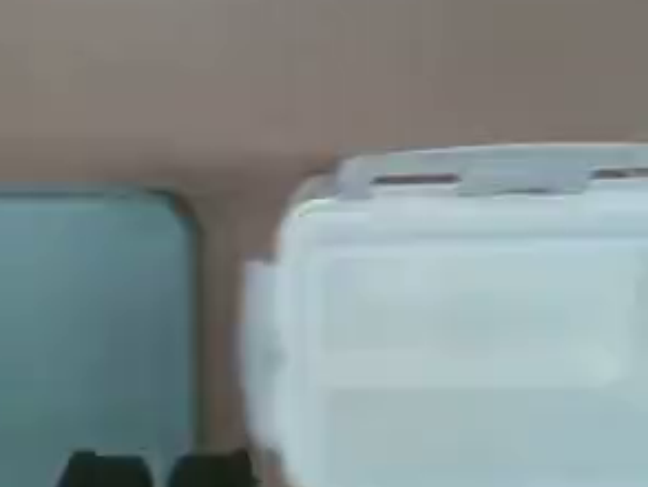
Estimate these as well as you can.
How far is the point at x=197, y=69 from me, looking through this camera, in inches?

Roughly 19.0in from the viewpoint.

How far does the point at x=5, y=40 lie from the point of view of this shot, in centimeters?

Estimated at 46.9cm.

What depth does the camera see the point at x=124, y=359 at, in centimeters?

Depth: 51.6cm.

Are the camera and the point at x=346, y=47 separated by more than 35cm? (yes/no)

Yes.

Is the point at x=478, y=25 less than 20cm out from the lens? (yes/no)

No.

